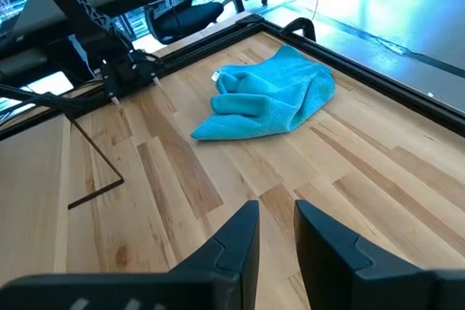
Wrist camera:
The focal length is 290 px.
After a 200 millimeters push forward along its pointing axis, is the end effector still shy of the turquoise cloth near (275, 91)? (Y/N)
Y.
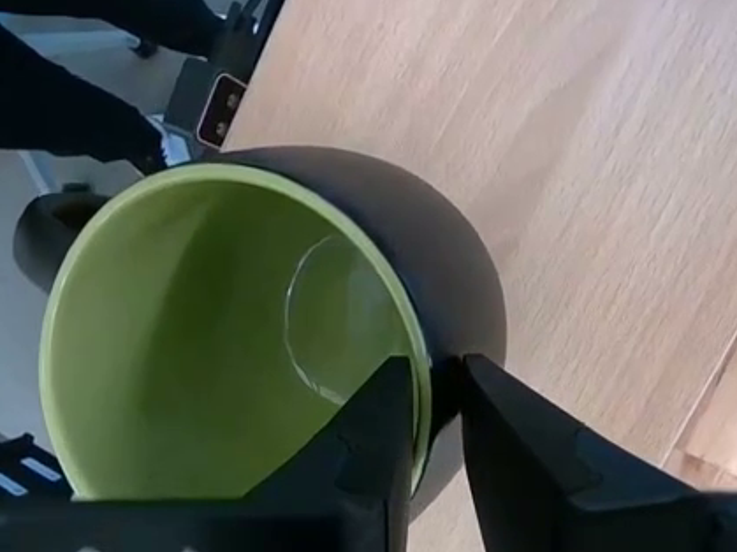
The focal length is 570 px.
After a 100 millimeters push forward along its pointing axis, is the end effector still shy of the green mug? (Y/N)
N.
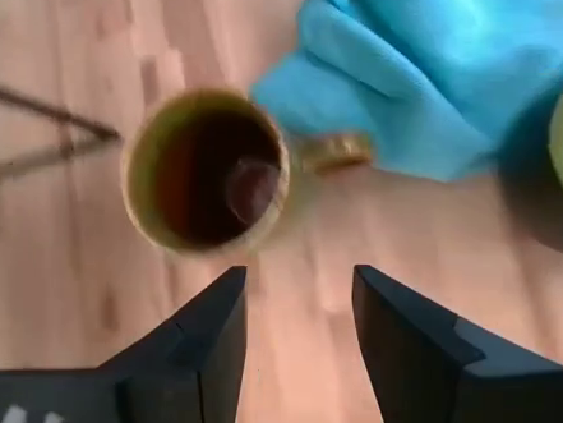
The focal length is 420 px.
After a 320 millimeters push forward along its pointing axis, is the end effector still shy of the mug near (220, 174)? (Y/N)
N.
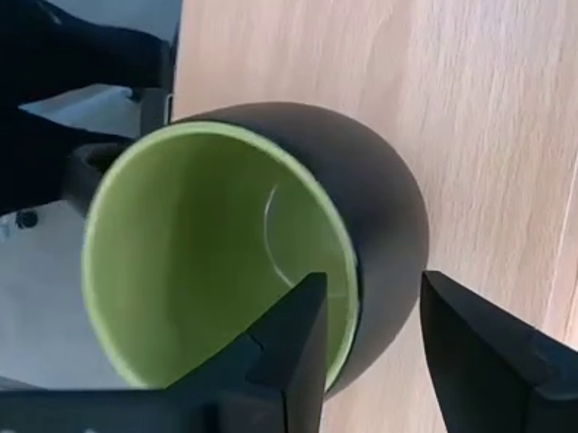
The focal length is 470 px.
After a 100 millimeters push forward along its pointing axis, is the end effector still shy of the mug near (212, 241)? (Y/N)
N.
